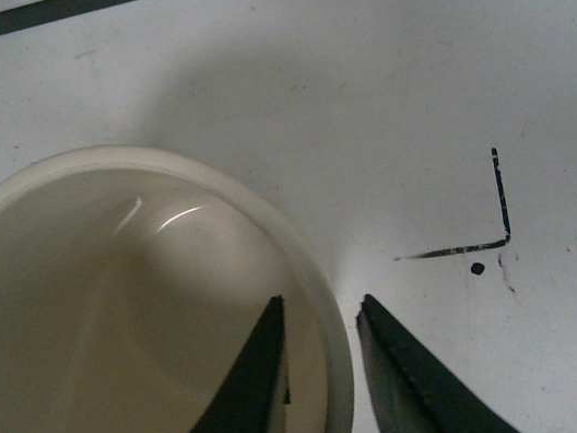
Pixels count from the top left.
<question>whether point [55, 199] is farther from the viewer than point [146, 320]</question>
<answer>nope</answer>
<question>Estimate the camera's range to point [507, 284]. In centimetres, please.</question>
<answer>15.9</answer>
<question>What distance separates point [58, 82] from the camera in centimetres?</question>
<answer>17.3</answer>
<question>How far does point [265, 188] lie from the point of view of this shot in centimetres?</question>
<answer>16.6</answer>
<question>Please tell me the depth of point [268, 192] as seen from the camera. In centimetres, please.</question>
<answer>16.6</answer>
<question>distance from point [268, 192] to point [55, 199] in centimetres?</question>
<answer>8.2</answer>
<question>What's the distance to point [436, 335] from the camera position in centimetres?</question>
<answer>16.1</answer>
